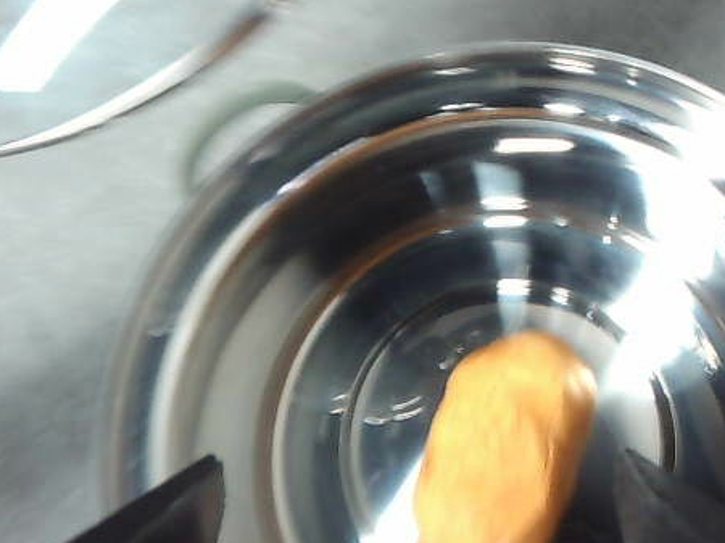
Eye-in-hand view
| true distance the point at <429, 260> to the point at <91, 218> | 22.5 cm. |
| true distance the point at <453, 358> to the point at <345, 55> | 21.6 cm. |
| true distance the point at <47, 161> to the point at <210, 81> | 11.2 cm. |
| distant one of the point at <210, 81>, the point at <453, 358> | The point at <210, 81>. |
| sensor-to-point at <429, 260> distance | 32.4 cm. |
